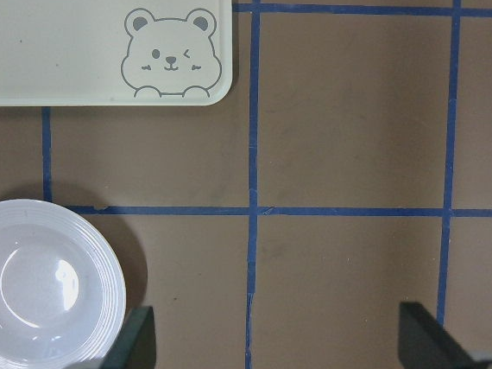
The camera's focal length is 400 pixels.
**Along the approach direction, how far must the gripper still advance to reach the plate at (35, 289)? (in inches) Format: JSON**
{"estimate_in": 12.2}

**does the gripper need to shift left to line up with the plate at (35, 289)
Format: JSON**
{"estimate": true}

